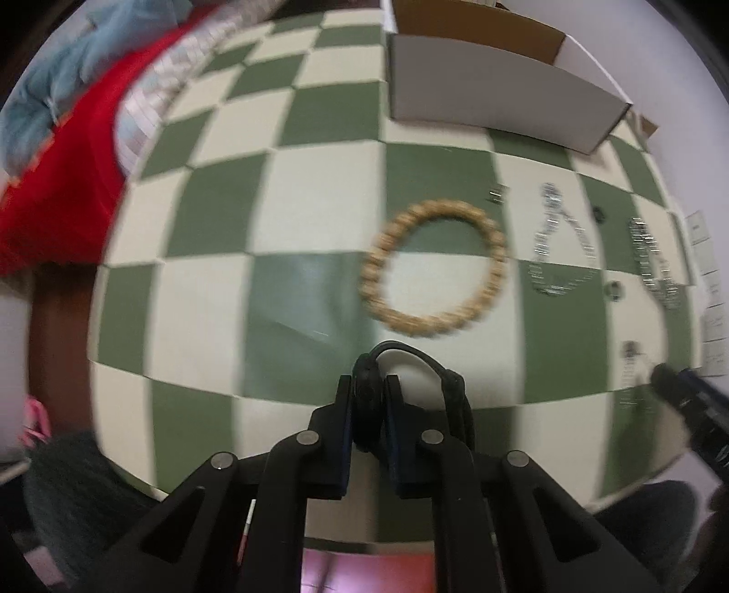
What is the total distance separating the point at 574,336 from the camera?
127 mm

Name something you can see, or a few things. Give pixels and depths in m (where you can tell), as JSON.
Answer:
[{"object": "wooden bead bracelet", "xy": [435, 267]}, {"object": "checkered table", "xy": [319, 205], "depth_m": 0.148}, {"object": "black wristband", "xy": [410, 361], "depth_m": 0.130}]

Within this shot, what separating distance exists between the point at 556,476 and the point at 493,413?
0.07 m

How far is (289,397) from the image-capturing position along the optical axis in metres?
0.13

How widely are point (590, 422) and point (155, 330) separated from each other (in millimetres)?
275

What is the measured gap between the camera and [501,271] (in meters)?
0.14

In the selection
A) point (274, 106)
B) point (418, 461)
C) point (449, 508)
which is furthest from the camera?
point (274, 106)

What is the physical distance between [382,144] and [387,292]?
0.10 metres

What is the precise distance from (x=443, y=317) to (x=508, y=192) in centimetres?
9.1

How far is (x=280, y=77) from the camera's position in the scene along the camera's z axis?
180mm

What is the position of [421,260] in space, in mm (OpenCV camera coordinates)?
(28, -25, 139)

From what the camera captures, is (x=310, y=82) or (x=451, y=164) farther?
(x=310, y=82)

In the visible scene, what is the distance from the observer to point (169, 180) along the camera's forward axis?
0.538 feet

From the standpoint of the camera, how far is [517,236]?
0.456 ft

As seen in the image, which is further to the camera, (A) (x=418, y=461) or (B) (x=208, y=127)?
(B) (x=208, y=127)

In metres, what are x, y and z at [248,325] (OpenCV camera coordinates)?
(-0.063, 0.008, 0.138)

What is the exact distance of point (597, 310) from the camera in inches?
5.04

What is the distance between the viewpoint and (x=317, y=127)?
16.1 centimetres
